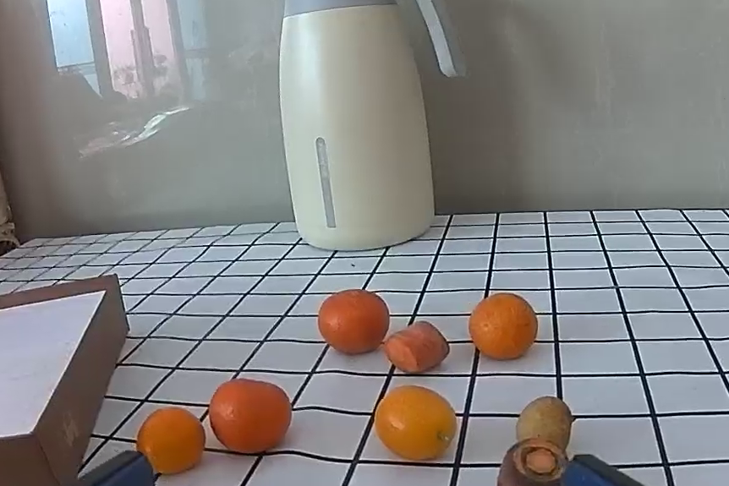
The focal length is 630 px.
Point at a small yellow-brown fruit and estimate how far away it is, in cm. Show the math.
Location: (545, 419)
Edges: (520, 415), (571, 429)
Span in pixels = sqrt((571 - 520)^2 + (429 - 415)^2) = 53 px
Physical span: about 2.3 cm
Depth = focal length * physical span / span in pixels = 630 * 2.3 / 53 = 27.3 cm
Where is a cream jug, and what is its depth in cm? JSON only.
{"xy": [355, 109], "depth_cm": 51.1}
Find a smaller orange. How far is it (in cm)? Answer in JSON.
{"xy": [171, 440], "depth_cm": 28.0}
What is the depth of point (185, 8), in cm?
64.5
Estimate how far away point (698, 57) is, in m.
0.53
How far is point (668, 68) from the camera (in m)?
0.55
